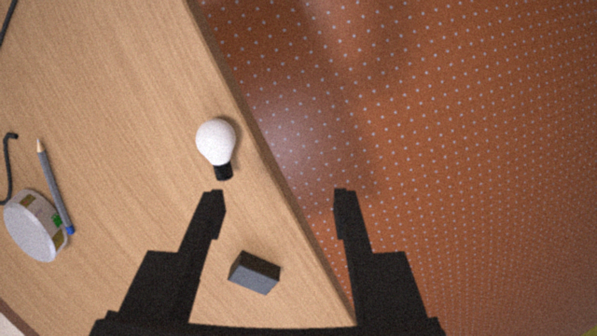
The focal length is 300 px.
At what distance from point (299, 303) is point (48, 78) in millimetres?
335

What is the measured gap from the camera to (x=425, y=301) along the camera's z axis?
5.500 ft

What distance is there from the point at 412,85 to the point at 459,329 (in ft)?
6.309

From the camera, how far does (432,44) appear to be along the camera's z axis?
985 millimetres

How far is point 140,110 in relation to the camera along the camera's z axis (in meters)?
0.210

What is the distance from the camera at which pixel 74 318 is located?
0.376 metres

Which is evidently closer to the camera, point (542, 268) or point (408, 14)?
point (408, 14)

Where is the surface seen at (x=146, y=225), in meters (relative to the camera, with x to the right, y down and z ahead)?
(-0.145, 0.055, 0.263)

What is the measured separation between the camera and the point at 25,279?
0.338 m

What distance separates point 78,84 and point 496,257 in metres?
1.989

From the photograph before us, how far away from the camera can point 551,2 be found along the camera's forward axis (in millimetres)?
841

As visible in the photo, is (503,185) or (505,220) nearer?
(503,185)

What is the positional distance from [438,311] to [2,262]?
217.7 cm

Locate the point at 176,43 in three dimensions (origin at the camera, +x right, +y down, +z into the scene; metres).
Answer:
(-0.084, -0.086, 0.187)

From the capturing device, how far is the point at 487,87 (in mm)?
1049

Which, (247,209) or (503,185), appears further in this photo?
(503,185)

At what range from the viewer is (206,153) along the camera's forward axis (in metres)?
0.198
